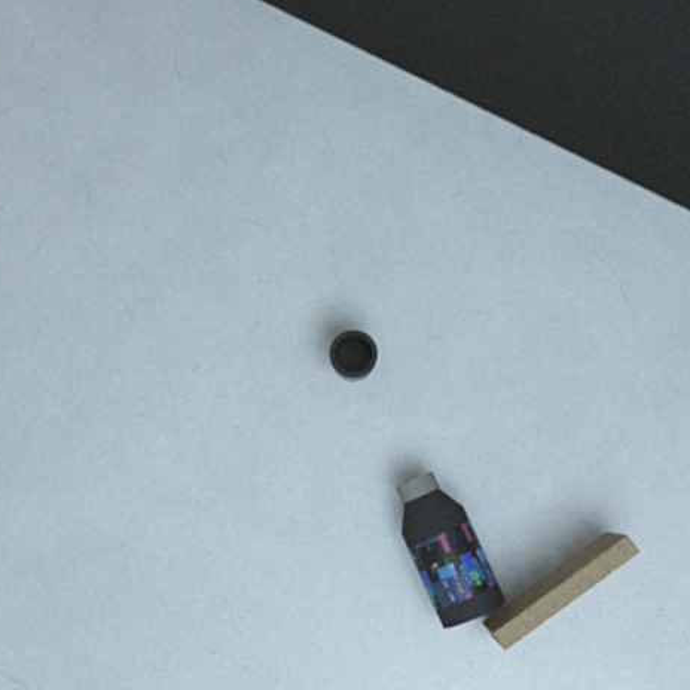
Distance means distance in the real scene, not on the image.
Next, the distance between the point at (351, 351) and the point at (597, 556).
approximately 9.3 inches

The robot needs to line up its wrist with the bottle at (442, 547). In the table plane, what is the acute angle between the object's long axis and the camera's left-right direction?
approximately 66°

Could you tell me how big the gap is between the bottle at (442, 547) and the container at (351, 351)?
approximately 3.3 inches

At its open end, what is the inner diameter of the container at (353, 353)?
approximately 1.1 inches

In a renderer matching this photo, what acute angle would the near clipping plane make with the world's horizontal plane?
approximately 7°

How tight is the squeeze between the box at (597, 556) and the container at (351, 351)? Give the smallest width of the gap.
approximately 7.8 inches

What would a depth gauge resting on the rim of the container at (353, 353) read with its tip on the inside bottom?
approximately 1.4 inches

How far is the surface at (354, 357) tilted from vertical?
approximately 90°

